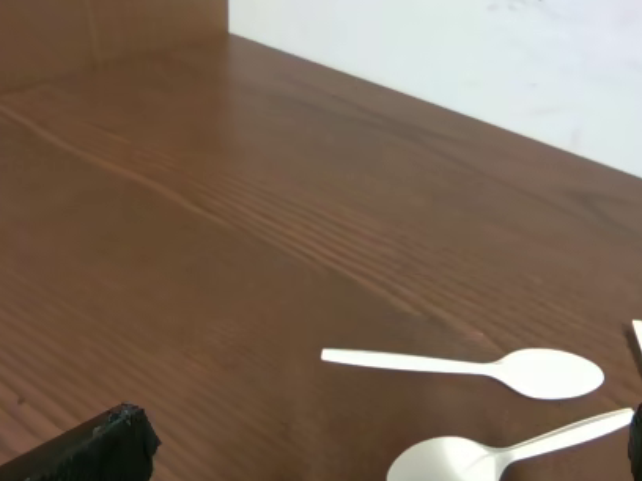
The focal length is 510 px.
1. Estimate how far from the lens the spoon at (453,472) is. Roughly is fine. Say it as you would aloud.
Twenty-four centimetres.
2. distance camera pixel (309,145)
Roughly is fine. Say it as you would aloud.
Fifty-one centimetres.
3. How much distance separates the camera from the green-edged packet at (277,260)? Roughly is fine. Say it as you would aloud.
Can't see any green-edged packet.
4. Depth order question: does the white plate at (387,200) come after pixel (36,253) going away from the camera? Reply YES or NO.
Not in view.
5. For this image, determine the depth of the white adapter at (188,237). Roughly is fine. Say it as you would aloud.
White adapter not found.
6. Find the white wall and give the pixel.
(634,65)
